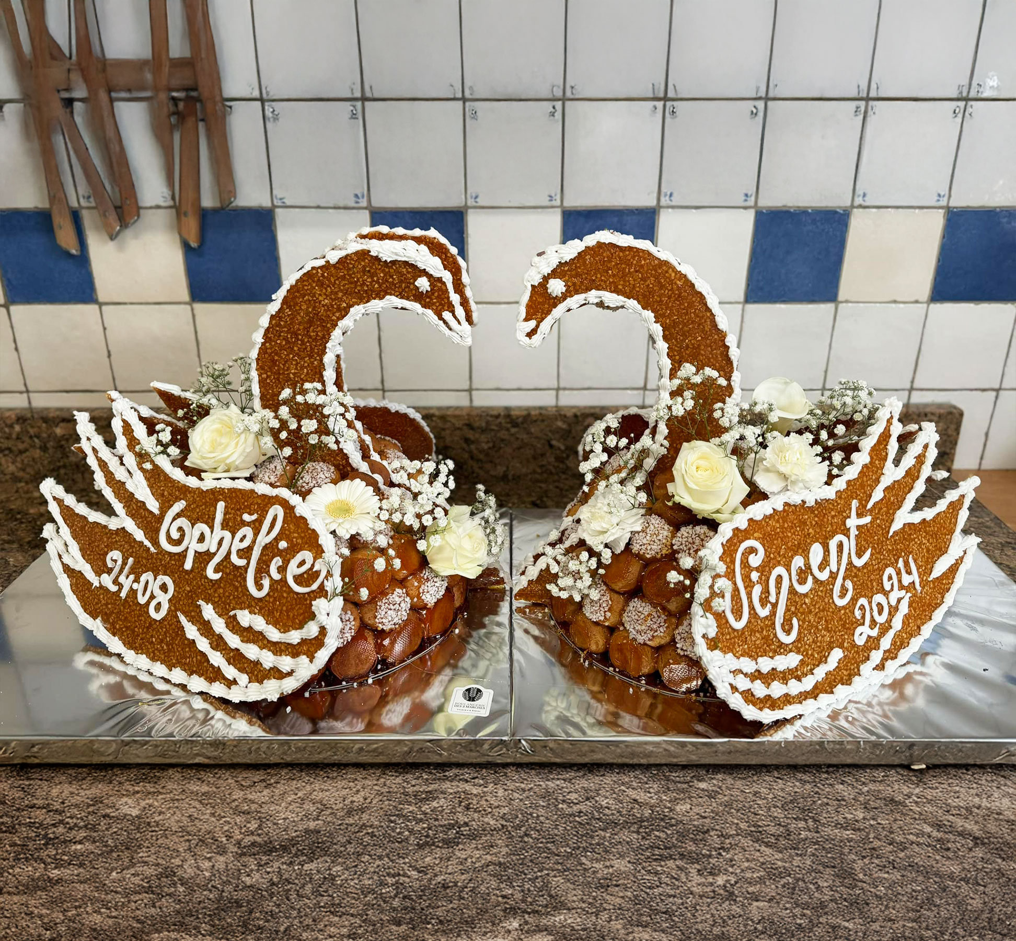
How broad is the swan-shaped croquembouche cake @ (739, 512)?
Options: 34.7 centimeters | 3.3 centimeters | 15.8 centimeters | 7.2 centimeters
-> 34.7 centimeters
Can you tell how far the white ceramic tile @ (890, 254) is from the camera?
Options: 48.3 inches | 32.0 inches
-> 48.3 inches
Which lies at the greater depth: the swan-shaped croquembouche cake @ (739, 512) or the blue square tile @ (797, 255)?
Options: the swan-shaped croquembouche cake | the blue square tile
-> the blue square tile
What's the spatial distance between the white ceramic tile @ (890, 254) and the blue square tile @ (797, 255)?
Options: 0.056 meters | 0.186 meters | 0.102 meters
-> 0.102 meters
